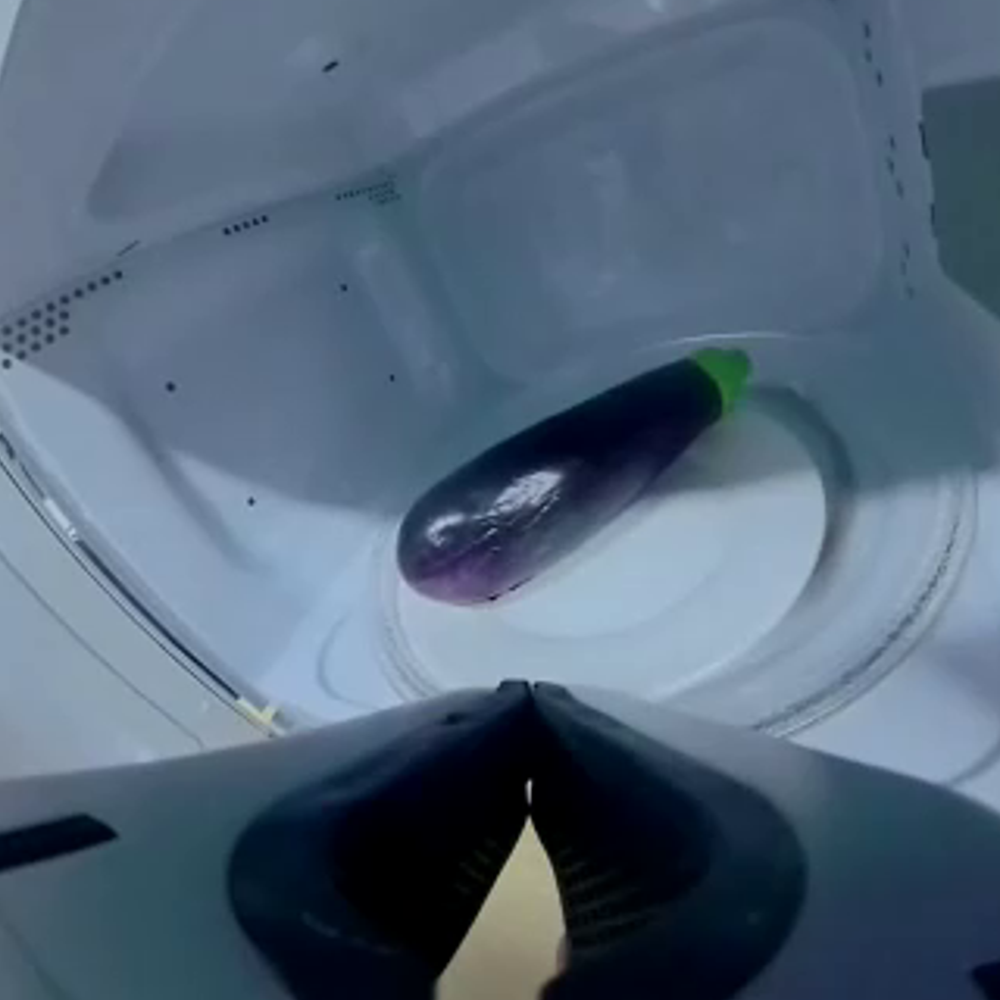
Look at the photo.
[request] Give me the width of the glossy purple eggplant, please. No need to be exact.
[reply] 0.04 m, roughly.
